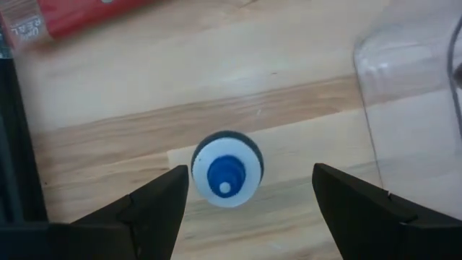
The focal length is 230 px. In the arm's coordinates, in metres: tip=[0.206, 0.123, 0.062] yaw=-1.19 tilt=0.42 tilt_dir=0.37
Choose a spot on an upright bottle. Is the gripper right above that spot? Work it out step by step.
Upright bottle: pixel (227, 170)
Going straight down, the gripper lands at: (253, 172)
Error right in the picture ~ -0.012 m
Error up in the picture ~ 0.002 m
Picture right, in the arm's axes = (cos(yaw), sin(yaw)) = (cos(-1.19), sin(-1.19)) = (0.372, -0.928)
Picture up, in the arm's axes = (-sin(yaw), cos(yaw)) = (0.928, 0.372)
Move = error right * picture right + error up * picture up = -0.012 * (0.372, -0.928) + 0.002 * (0.928, 0.372) = (-0.003, 0.012) m
Goal = tip + move = (0.206, 0.123) + (-0.003, 0.012) = (0.203, 0.135) m
Length of the move = sqrt((-0.003)**2 + 0.012**2) = 0.012 m
Lined up (within 0.02 m)? 0.012 < 0.02, so yes
